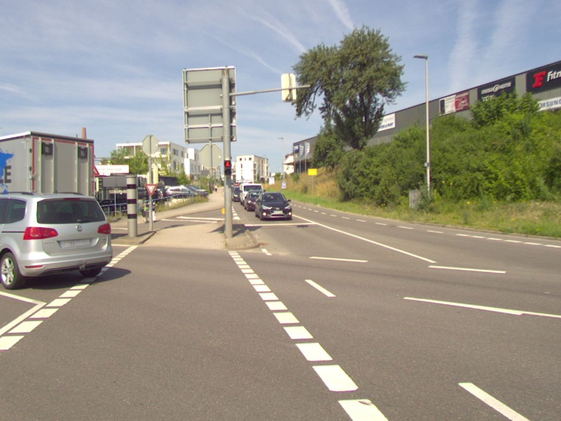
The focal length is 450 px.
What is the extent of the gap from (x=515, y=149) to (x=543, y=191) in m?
3.82

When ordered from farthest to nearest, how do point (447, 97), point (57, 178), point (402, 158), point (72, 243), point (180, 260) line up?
point (447, 97) > point (402, 158) > point (57, 178) > point (180, 260) > point (72, 243)

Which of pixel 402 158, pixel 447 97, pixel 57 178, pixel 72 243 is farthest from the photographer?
pixel 447 97

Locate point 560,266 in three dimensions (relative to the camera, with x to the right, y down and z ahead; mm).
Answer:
(6096, 1180, 10658)

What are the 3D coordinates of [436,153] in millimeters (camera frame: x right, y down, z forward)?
(9052, -3286, 27432)

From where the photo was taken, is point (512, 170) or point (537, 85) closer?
point (512, 170)

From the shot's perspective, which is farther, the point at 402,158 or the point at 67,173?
the point at 402,158

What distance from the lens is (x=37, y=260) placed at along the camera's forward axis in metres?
6.88

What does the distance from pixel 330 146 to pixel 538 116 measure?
36.4 metres

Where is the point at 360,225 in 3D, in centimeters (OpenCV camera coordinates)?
(384, 70, 2244)

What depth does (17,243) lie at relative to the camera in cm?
716

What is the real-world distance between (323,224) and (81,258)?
1657 centimetres

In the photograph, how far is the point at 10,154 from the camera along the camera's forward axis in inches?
584

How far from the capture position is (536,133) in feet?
86.2

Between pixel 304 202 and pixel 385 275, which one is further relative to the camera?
pixel 304 202

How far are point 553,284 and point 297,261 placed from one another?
17.5ft

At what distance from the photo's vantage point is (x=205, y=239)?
57.7ft

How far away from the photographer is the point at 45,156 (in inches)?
543

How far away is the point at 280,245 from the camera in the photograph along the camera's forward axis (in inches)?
598

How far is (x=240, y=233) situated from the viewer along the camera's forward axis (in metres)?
18.2

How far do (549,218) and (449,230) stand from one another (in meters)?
3.68

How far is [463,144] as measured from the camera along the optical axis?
1059 inches

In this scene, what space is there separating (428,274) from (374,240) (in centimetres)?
641
